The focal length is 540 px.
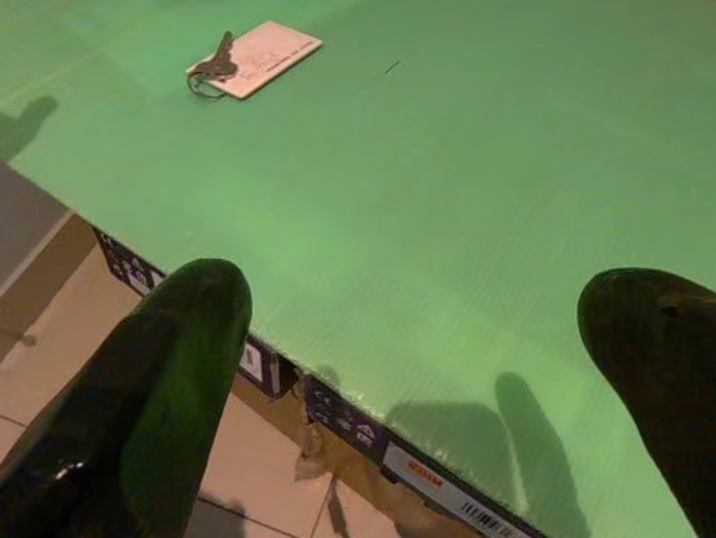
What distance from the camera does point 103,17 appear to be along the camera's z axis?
1.208 feet

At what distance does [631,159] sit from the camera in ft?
0.96

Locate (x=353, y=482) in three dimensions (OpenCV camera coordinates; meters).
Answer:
(-0.006, 0.262, 0.669)

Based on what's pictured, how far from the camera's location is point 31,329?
34.61 inches

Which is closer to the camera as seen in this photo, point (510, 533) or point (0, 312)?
point (510, 533)

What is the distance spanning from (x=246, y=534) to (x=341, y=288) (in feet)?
1.93

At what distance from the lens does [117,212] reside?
262mm

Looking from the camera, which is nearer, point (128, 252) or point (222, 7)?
point (128, 252)

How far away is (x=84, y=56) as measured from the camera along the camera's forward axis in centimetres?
34.0

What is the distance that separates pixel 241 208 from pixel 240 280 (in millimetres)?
173

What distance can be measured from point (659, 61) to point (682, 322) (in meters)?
0.36

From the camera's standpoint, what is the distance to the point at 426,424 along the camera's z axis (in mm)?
206

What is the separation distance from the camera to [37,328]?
88.0cm

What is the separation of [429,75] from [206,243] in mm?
179

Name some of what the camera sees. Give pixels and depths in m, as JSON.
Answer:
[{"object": "keys", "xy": [214, 67], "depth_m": 0.329}]

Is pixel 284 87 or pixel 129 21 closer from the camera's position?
pixel 284 87

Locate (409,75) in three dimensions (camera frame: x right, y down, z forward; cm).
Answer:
(3.2, -12.2, 33.4)

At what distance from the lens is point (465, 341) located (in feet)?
0.74
